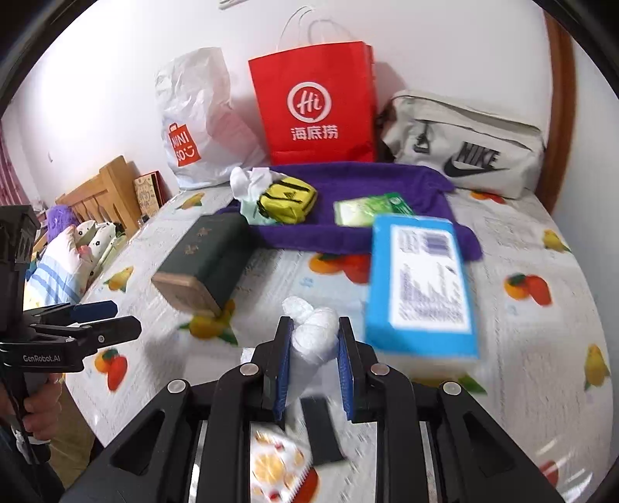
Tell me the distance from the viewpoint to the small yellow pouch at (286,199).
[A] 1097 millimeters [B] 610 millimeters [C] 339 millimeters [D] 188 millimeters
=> [C] 339 millimeters
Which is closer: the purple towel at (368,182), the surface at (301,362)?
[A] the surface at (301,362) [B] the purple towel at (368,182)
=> [A] the surface at (301,362)
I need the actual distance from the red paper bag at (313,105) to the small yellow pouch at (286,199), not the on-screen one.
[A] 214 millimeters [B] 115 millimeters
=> [A] 214 millimeters
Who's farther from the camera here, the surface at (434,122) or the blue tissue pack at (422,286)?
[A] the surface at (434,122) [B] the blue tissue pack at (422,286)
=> [A] the surface at (434,122)
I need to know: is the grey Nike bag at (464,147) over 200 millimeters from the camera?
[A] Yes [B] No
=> [A] Yes
